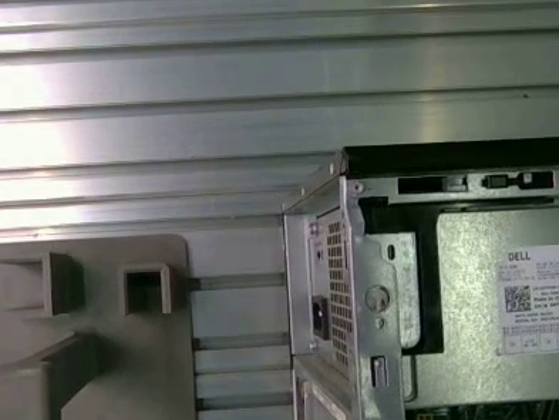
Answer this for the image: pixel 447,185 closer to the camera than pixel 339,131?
yes
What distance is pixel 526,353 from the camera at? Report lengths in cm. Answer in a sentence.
The camera is separated from pixel 526,353 by 22.9 cm.
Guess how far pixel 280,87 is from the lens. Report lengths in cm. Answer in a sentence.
Looking through the camera, pixel 280,87 is about 39.3 cm away.
